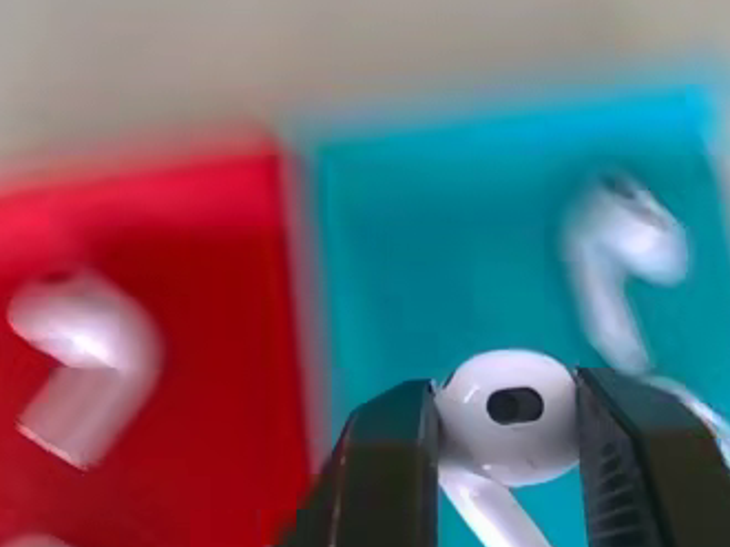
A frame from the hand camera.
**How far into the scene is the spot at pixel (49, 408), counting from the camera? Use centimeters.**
19.4

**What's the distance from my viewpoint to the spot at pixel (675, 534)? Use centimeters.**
6.1

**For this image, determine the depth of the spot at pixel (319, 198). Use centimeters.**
18.2

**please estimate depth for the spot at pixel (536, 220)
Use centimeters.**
17.9

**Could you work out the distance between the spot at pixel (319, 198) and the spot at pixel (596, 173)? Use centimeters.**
5.8

